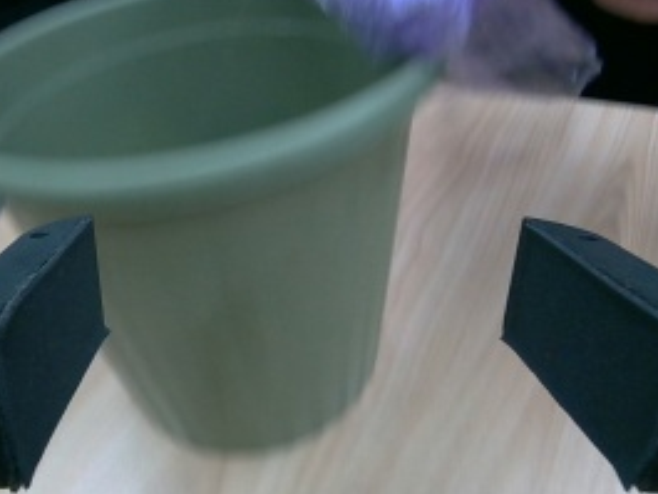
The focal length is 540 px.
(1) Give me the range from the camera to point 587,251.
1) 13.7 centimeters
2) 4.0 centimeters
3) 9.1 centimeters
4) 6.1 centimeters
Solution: 3) 9.1 centimeters
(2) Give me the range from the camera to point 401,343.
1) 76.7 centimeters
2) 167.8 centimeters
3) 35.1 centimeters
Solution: 3) 35.1 centimeters
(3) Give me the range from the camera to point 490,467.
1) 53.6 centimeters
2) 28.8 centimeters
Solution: 2) 28.8 centimeters
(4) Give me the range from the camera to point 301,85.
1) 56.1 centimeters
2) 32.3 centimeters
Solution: 2) 32.3 centimeters
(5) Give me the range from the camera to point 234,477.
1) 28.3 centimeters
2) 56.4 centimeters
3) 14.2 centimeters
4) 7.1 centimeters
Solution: 1) 28.3 centimeters
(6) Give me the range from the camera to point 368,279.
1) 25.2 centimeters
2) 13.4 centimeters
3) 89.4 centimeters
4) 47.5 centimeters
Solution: 1) 25.2 centimeters
